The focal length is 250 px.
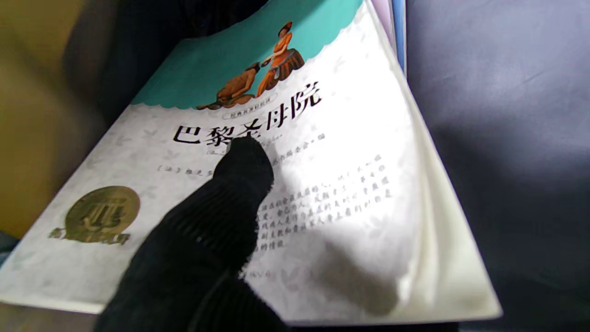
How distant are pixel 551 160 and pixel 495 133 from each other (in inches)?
0.97

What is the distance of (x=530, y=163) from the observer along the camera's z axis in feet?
0.379

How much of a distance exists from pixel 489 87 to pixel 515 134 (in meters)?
0.028

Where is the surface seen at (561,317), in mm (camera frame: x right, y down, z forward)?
(116, 61, 102)

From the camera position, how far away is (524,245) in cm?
11.3

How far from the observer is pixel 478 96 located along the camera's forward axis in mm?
133

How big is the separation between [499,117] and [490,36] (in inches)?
1.80

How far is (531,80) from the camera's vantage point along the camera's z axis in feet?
0.390

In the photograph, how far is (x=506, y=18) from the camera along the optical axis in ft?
0.425

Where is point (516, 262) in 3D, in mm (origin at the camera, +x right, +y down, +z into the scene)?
(108, 42, 114)

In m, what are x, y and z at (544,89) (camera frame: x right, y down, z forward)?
(0.122, -0.038, 0.115)

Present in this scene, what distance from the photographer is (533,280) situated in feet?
0.359

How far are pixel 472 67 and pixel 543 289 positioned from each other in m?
0.113

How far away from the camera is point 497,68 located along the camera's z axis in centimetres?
12.9

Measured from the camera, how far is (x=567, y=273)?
0.103m

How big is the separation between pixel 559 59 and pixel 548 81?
10 mm

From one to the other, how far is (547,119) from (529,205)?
40 millimetres

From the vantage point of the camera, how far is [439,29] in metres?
0.153
